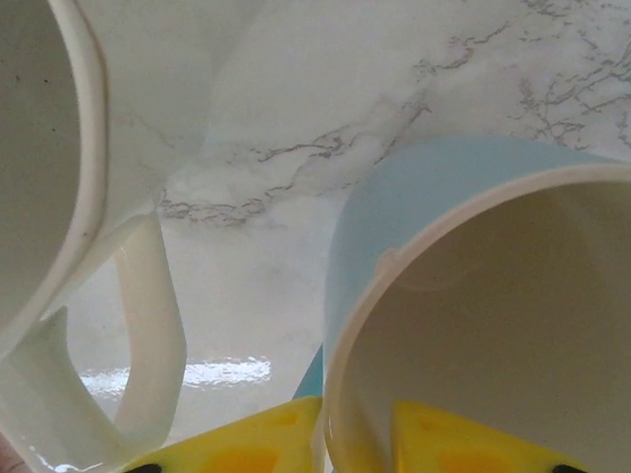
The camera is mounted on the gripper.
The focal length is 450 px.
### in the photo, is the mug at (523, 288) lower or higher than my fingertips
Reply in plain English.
In the photo, the mug at (523, 288) appears higher than the fingertips.

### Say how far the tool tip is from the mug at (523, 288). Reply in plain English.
Close to 77 mm.

